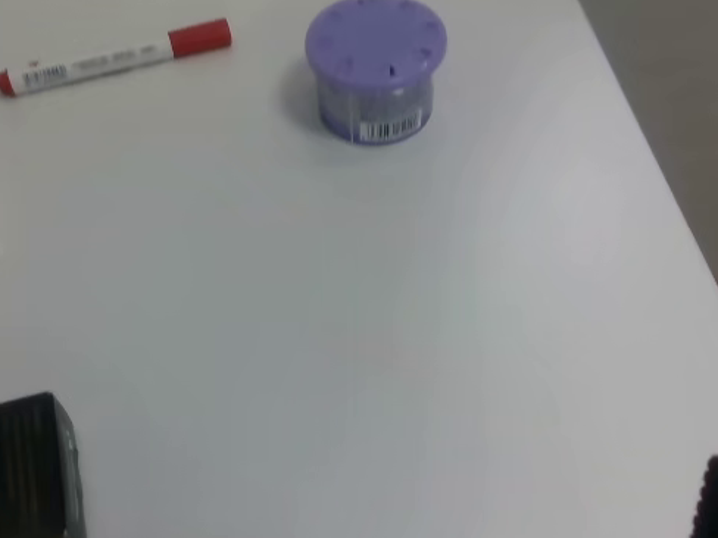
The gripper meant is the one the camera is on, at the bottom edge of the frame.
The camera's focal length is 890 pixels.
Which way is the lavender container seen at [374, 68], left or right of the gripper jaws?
Right
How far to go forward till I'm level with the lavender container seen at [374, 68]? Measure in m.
0.376 meters
